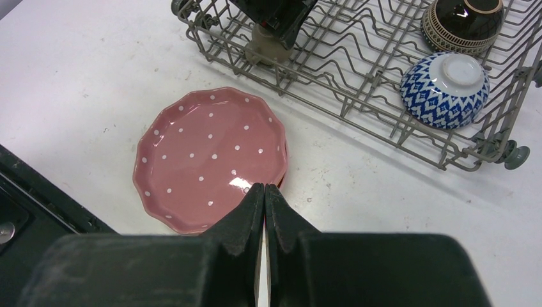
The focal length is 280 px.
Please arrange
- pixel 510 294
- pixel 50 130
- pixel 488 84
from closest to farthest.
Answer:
pixel 510 294 → pixel 488 84 → pixel 50 130

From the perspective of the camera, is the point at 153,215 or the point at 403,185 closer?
the point at 153,215

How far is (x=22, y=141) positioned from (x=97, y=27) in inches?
9.60

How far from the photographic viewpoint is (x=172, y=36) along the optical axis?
0.501 m

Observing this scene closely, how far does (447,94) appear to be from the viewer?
1.170 feet

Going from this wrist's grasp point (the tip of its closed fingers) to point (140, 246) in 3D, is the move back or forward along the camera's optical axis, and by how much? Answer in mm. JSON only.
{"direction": "back", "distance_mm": 117}

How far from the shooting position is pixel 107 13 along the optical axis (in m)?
0.535

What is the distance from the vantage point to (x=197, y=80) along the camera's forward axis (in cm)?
46.2

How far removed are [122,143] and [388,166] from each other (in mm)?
401

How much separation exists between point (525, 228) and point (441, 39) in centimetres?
28.1

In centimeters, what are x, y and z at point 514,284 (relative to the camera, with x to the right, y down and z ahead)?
(29.0, 15.6, 32.5)

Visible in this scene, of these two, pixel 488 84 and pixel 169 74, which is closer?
pixel 488 84

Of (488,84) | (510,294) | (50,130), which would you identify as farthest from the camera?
(50,130)

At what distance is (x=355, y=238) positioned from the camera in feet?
0.109

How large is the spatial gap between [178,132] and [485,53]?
1.588 ft

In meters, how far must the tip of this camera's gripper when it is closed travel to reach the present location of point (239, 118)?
0.237

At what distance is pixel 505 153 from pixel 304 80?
275mm

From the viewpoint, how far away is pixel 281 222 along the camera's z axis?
0.293ft

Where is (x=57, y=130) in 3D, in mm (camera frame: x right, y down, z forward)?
(-347, -37, 451)

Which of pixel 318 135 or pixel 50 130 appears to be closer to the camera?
pixel 318 135

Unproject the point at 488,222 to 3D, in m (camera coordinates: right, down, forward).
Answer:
(0.281, 0.088, 0.350)

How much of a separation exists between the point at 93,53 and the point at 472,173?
64.6 centimetres

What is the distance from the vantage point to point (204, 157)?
361 millimetres

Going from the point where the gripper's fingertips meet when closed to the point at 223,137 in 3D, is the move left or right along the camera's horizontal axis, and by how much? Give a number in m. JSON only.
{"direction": "left", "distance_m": 0.057}

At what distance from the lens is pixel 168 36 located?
501mm

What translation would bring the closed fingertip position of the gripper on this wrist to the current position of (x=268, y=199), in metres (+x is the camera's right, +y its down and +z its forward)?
(0.003, 0.001, -0.034)

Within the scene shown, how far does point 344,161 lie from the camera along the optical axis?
0.394m
